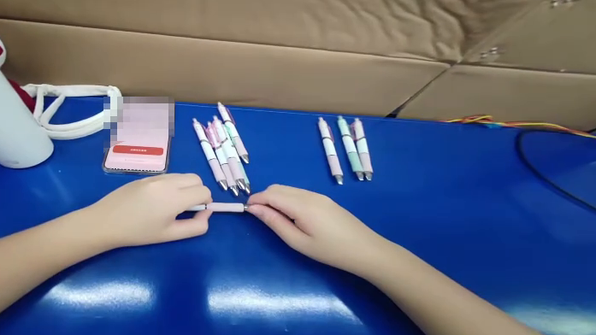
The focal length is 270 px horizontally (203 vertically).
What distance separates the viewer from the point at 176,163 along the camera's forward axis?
0.308m

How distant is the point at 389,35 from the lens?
0.376 meters

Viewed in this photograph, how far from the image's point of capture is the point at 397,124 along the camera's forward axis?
1.755 ft

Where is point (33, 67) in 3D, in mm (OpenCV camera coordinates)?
(-345, -179, 251)

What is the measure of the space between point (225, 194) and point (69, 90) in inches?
11.97

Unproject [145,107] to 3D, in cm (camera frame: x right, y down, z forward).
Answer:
(-21.6, -11.7, 35.0)

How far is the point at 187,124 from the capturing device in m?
0.351

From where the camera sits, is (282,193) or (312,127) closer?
(282,193)

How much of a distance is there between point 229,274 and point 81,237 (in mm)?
141

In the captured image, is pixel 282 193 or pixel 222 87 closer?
pixel 282 193

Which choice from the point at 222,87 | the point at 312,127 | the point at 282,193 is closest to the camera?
the point at 282,193

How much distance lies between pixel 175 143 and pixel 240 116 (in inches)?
4.69

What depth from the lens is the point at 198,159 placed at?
0.324m

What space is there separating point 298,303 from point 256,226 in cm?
8.9

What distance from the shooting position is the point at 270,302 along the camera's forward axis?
26.9 cm

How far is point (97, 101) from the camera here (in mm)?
324

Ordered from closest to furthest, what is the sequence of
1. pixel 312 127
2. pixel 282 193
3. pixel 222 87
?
pixel 282 193 → pixel 222 87 → pixel 312 127

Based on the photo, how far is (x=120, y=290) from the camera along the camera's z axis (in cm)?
21.4

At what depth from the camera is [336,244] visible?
0.269 meters

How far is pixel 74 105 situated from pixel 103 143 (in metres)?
0.106

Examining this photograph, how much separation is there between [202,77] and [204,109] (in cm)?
6.4

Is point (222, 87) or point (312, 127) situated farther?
point (312, 127)

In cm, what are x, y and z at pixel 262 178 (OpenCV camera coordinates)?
(-4.1, 1.8, 34.1)
